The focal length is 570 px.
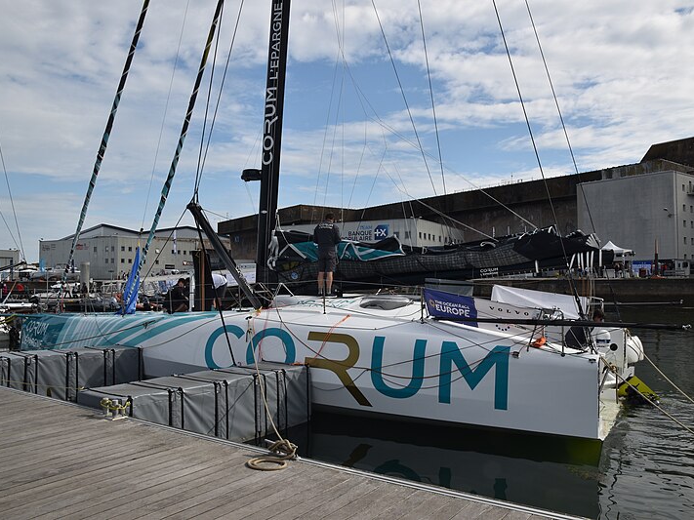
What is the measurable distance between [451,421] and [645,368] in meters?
8.48

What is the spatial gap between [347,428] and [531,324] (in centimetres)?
275

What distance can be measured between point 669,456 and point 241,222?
53952mm

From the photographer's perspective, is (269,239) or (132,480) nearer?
(132,480)

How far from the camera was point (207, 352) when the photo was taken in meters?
8.58

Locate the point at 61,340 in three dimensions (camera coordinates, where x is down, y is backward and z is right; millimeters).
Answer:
(1599, -11473, -5708)

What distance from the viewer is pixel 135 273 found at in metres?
11.0

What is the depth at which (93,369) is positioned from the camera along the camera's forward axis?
8848 mm

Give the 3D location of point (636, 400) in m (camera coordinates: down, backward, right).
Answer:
(2.31, -9.34, 4.77)

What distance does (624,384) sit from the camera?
9.35 metres

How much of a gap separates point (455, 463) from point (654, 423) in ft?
12.3

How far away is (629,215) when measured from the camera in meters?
40.1

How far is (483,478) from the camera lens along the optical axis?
581 cm

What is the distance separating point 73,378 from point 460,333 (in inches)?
231

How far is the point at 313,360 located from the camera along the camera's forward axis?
758 cm

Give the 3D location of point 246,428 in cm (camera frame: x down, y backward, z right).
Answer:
(197, -669, -117)

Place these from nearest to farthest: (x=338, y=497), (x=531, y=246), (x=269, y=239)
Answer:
(x=338, y=497), (x=531, y=246), (x=269, y=239)

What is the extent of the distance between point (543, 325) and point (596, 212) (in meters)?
39.0

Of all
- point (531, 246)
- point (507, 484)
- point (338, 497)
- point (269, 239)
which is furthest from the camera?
point (269, 239)

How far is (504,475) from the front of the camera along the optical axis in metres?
5.89

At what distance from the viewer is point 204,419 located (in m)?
6.29

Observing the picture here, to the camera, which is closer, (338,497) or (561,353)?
(338,497)

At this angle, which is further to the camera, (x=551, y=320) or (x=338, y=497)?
(x=551, y=320)
